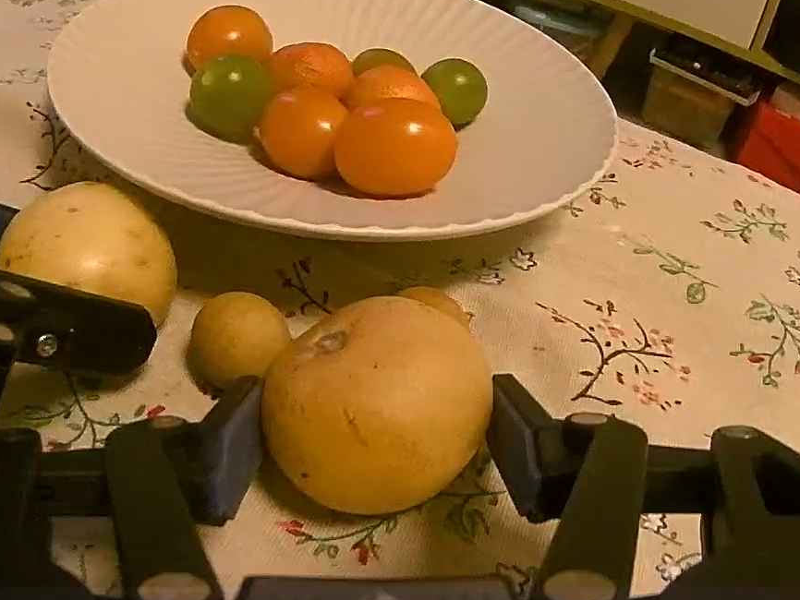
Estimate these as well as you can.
foreground pick, the larger tan fruit @ 378,402 vs the orange fruit @ 393,149 = larger tan fruit
grip width for the larger tan fruit @ 378,402 (mm) = 45
